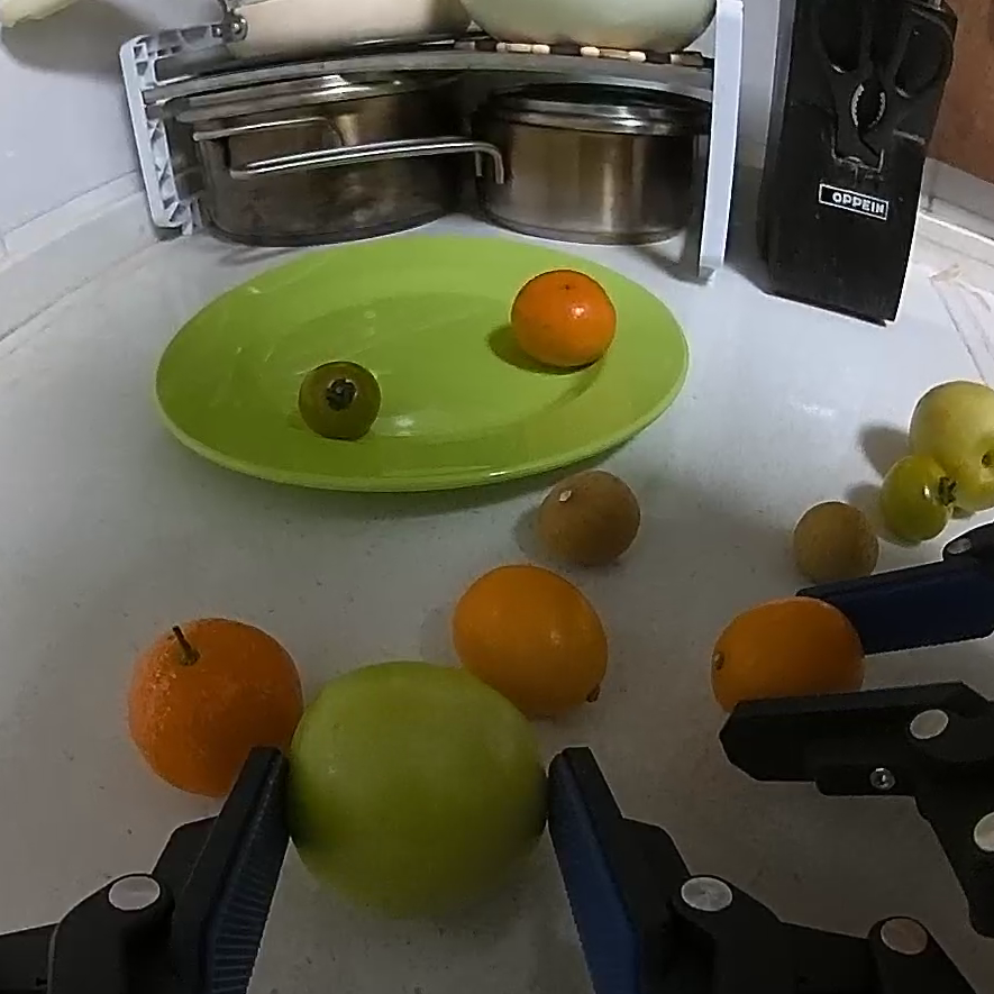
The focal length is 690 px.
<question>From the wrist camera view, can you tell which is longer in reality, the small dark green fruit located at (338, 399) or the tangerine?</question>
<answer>the tangerine</answer>
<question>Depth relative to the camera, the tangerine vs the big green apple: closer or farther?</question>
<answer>farther</answer>
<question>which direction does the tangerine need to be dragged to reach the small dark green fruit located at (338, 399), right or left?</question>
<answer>left</answer>
